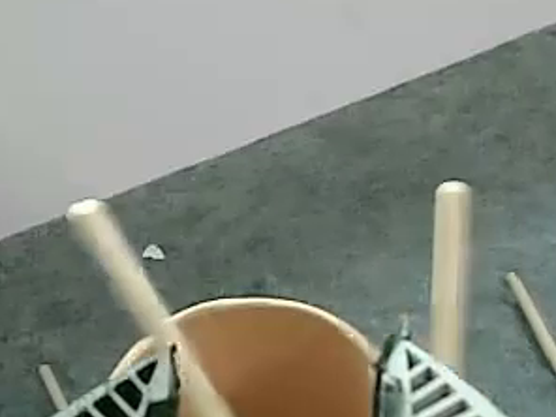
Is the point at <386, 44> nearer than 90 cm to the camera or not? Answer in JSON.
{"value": true}
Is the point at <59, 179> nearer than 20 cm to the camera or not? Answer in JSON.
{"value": false}
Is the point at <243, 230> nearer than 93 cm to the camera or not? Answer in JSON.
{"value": true}
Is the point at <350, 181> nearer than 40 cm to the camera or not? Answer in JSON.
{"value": false}
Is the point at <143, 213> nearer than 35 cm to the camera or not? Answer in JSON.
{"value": false}
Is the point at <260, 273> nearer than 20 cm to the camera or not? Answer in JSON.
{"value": false}
